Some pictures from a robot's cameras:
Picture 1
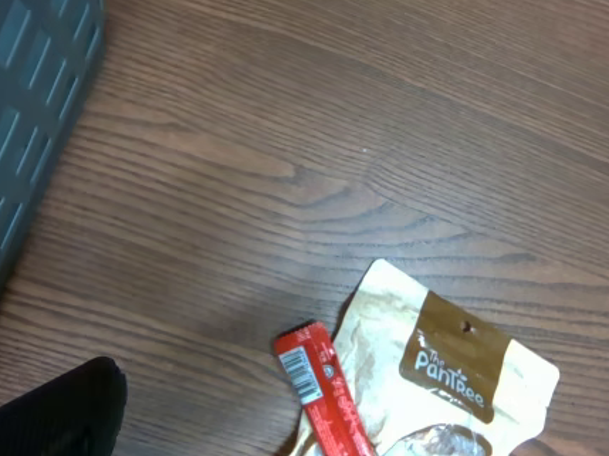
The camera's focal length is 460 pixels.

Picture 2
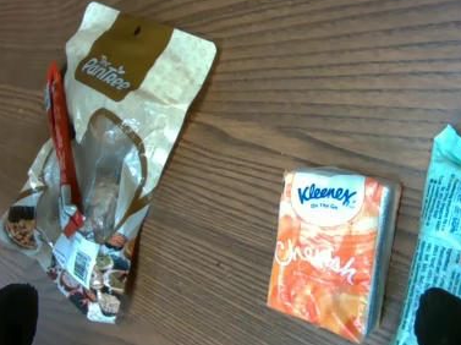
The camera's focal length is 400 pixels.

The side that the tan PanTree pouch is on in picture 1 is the right.
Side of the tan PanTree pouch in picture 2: left.
